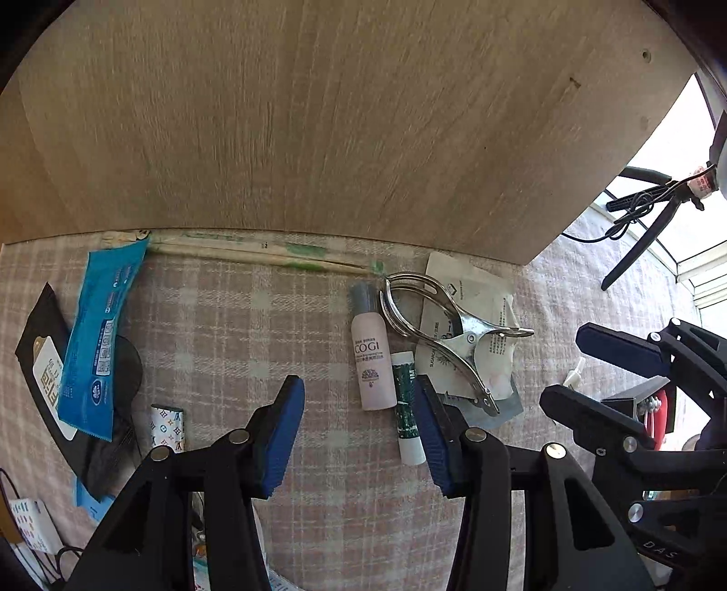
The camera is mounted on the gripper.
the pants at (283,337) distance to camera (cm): not in the image
Euclidean distance the pale pink COGI bottle at (373,359) to pixel (358,110) (cm): 12.6
pixel (516,313) or pixel (338,303) farther away: pixel (516,313)
pixel of the pink checked tablecloth: (227,328)
pixel (423,488) z distance from camera (cm): 15.8
white sachet (x, y): (473,296)
